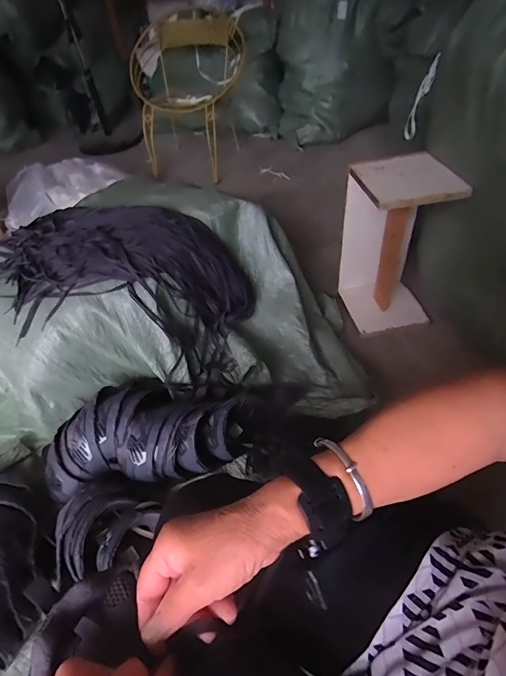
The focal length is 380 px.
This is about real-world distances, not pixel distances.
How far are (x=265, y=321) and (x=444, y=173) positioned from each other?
0.573 metres

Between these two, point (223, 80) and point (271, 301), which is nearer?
point (271, 301)

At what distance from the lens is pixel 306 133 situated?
89.57 inches

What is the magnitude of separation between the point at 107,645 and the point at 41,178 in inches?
70.96

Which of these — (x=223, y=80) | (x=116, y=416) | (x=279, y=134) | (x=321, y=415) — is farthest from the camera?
(x=279, y=134)

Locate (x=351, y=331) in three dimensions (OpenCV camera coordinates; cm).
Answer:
(29.4, -2.0, 114.2)

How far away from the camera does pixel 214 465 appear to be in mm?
789

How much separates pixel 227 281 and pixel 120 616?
750 millimetres

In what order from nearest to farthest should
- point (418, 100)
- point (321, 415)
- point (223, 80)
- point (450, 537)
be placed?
point (450, 537) < point (321, 415) < point (418, 100) < point (223, 80)

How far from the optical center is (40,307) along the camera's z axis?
2.708 ft

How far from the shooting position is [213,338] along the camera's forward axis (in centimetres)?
103.5

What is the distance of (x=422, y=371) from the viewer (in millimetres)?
876

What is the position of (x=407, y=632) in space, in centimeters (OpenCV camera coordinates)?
(12.9, 24.4, 31.8)

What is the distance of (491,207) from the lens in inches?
31.32

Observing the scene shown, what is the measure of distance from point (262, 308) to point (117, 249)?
0.423m

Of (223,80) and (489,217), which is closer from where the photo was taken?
(489,217)

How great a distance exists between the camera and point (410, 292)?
49.49 inches

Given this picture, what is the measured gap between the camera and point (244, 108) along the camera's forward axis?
7.298 feet

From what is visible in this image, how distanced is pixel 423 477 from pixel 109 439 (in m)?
0.646

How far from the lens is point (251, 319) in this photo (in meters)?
1.098

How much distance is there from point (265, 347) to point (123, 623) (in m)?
0.804

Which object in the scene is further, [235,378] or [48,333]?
[235,378]

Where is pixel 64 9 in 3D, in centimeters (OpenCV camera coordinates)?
(-98.0, -170.8, 199.3)
